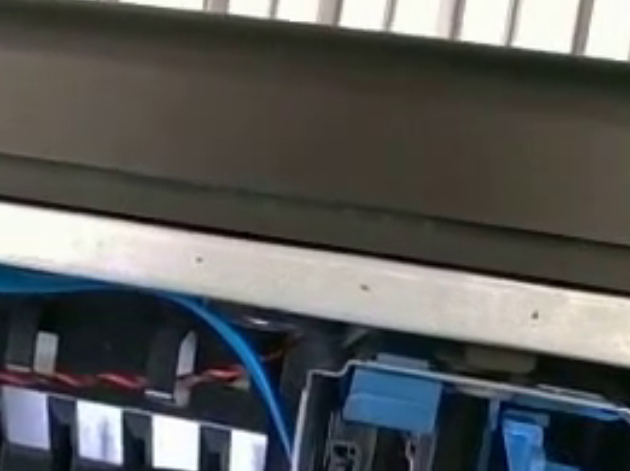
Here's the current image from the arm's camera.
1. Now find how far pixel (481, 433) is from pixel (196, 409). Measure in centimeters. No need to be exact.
~7 cm
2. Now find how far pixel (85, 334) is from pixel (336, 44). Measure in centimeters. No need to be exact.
~11 cm
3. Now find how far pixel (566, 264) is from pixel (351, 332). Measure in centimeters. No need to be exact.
~5 cm
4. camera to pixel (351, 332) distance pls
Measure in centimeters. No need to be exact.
~19 cm
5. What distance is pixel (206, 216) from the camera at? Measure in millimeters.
~163 mm
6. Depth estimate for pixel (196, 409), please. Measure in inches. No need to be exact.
~9 in
